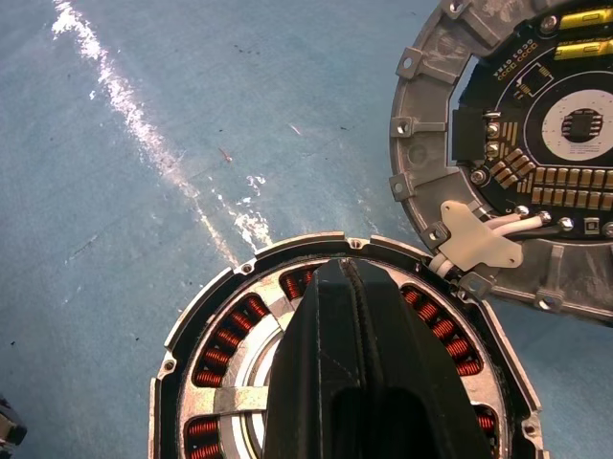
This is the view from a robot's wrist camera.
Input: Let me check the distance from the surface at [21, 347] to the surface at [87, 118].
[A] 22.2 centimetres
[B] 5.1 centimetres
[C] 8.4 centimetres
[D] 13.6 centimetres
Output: [D]
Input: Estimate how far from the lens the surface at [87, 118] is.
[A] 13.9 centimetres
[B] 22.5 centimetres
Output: [B]
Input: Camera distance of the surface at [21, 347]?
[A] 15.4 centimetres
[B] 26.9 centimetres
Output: [A]
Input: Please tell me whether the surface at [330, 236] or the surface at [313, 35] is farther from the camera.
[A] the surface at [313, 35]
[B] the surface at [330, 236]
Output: [A]
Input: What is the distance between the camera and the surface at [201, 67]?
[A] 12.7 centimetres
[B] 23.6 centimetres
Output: [B]
